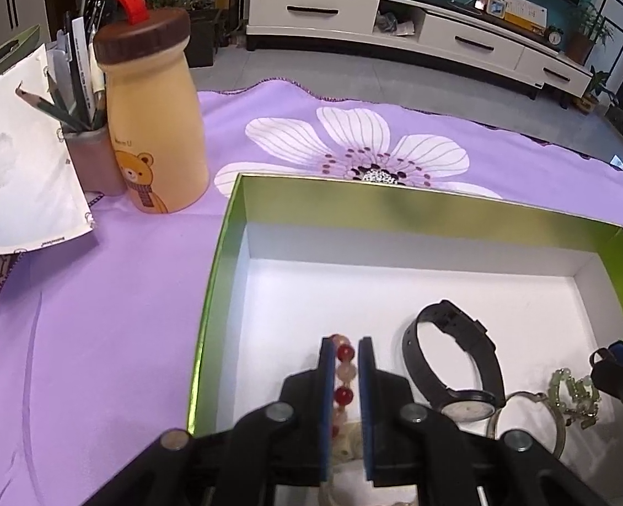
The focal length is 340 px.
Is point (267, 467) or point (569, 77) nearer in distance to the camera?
point (267, 467)

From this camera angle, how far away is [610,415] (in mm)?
157

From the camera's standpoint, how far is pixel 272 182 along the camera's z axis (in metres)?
0.165

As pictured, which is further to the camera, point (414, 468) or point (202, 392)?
point (202, 392)

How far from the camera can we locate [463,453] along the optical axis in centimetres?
5.8

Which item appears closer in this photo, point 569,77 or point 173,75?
point 173,75

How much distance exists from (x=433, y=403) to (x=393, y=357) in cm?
3.9

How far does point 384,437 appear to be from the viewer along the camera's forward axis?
70 mm

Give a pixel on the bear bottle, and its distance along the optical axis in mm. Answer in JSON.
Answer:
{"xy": [152, 115], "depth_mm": 181}

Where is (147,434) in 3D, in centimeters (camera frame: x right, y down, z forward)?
(-9.1, 9.6, 14.8)

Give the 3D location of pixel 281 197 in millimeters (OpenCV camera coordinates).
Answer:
(-16, -29, 173)

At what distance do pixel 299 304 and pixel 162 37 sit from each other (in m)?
0.177

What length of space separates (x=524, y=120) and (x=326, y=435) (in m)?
1.865

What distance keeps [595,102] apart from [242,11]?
237.9 cm

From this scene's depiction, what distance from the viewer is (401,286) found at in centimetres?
21.5

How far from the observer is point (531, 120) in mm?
1423

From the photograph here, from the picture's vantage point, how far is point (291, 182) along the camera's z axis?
16.5cm

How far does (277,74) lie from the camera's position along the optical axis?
4.346ft
